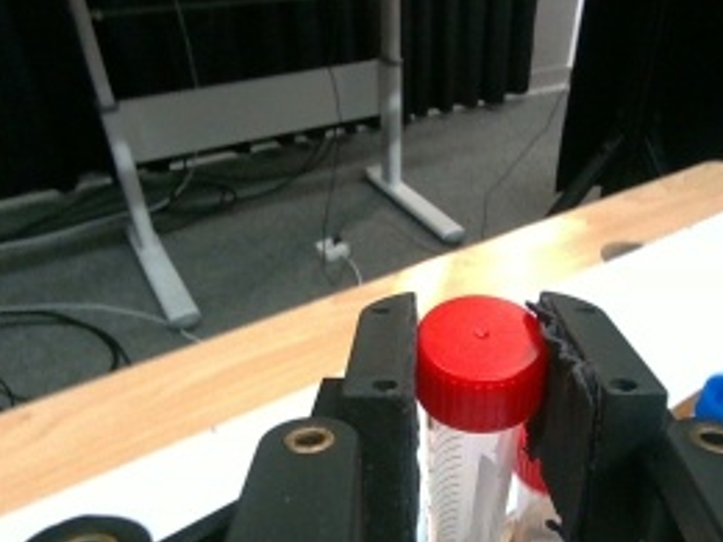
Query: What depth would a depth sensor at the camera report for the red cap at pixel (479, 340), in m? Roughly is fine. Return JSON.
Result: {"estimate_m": 0.09}
